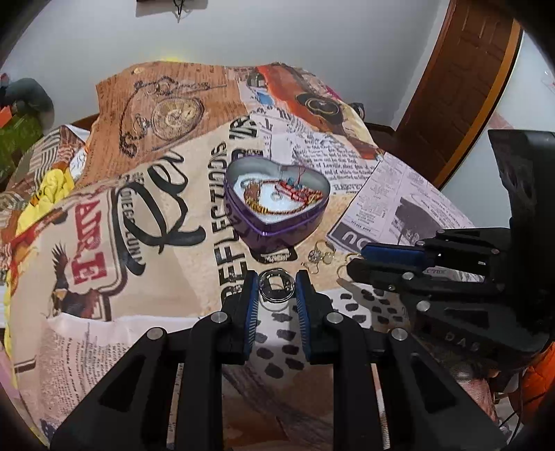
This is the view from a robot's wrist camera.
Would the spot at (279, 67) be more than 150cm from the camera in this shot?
nope
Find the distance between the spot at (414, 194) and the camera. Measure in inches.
10.5in
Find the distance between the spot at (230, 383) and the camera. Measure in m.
0.096m
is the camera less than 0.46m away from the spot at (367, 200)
yep
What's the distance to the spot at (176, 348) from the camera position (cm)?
6.4cm
